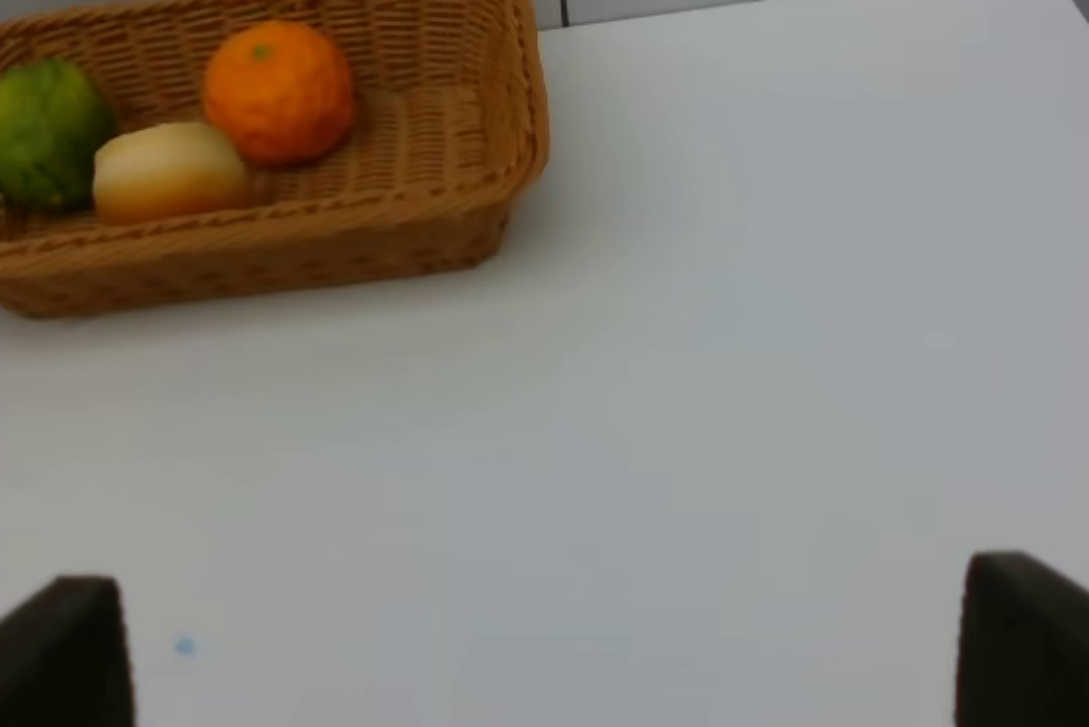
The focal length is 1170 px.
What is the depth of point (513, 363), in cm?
50.5
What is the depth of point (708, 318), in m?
0.508
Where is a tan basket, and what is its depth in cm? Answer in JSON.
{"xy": [412, 199], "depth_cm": 48.5}
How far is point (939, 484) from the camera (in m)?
0.434
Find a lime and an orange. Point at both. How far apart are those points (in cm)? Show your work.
Lime: pixel (43, 117), depth ≈ 55.3 cm
Orange: pixel (277, 78), depth ≈ 56.4 cm
Difference in the image plane ≈ 10.9 cm
Depth difference = 56.4 - 55.3 = 1.1 cm
Distance = √(difference in the image plane² + depth difference²) = √(10.9² + 1.1²) = 11.0 cm
